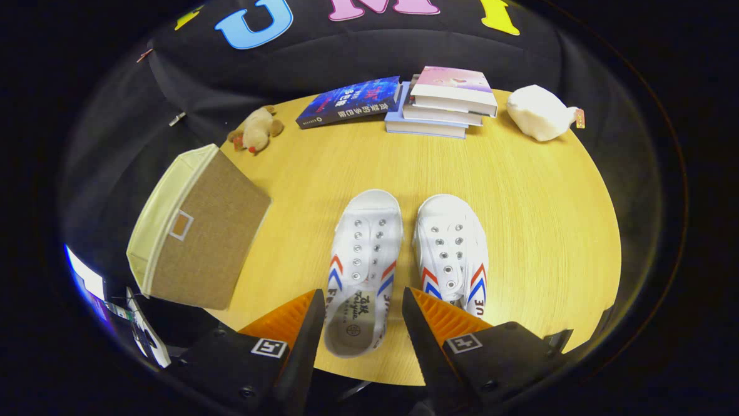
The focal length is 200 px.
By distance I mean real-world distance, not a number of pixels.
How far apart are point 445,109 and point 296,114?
0.491 m

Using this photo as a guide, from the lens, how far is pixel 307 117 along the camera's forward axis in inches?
18.31

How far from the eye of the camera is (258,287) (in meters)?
0.282

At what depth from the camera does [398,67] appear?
547 millimetres

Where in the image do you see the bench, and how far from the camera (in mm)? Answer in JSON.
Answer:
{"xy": [520, 183], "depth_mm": 277}

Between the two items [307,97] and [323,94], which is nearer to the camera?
[323,94]

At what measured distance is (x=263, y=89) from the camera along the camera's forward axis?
2.216ft

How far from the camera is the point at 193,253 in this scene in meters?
0.212

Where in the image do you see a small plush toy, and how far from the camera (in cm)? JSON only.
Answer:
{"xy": [256, 130], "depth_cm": 48.9}

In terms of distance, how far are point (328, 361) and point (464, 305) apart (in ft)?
0.658

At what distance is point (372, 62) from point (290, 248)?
70.6 centimetres

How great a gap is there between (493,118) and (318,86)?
0.639 metres

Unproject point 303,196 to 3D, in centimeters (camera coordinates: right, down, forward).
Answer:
(-12.3, -2.6, 36.6)

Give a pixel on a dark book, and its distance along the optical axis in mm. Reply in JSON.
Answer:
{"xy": [348, 102], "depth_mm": 422}

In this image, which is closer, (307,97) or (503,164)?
(503,164)

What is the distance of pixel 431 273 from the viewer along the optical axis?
200mm

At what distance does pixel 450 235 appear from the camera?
22.0 cm

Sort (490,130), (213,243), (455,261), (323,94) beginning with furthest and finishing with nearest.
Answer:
(323,94) → (490,130) → (213,243) → (455,261)

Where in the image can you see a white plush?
(539, 111)

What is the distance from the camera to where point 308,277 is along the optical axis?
275 millimetres

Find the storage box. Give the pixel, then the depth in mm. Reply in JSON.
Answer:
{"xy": [198, 236], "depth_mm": 222}

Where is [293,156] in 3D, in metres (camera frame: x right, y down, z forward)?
(-0.179, -0.139, 0.447)
